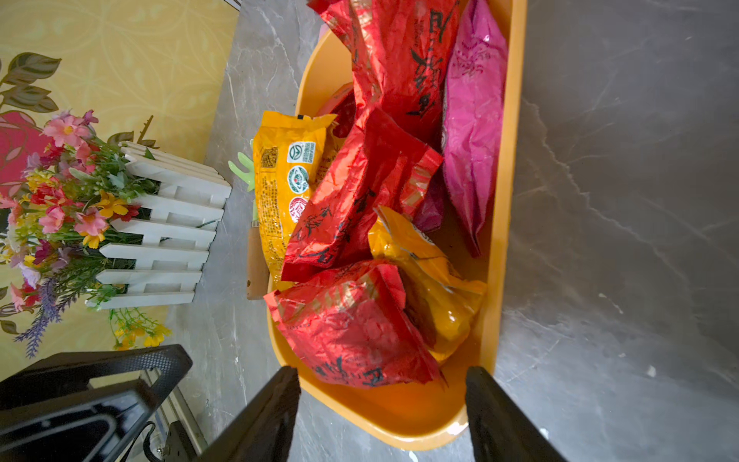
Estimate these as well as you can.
[request] tcp to the pink sachet along the approach axis, how far
Tell me briefly.
[reply] Approximately 9.7 centimeters.
[request] Please state the horizontal and vertical adjustment that aligns the gripper's axis with the pink sachet. Tell me briefly.
[reply] 5.2 centimeters right and 10.1 centimeters up, then it's aligned.
